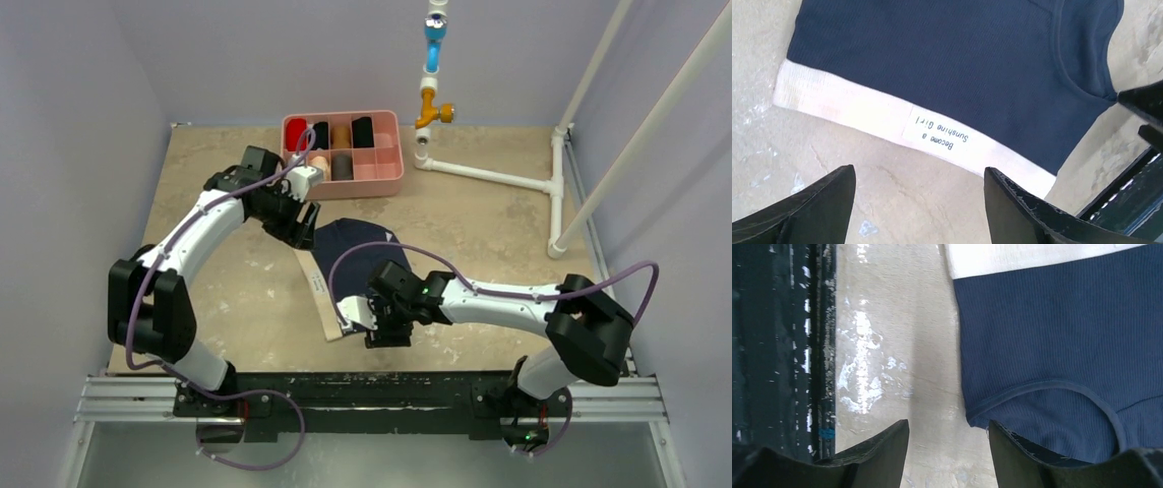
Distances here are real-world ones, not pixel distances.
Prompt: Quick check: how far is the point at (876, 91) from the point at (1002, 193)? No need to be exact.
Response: ~0.16 m

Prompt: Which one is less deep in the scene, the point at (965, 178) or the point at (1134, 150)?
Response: the point at (965, 178)

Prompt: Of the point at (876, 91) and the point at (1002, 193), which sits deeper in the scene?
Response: the point at (876, 91)

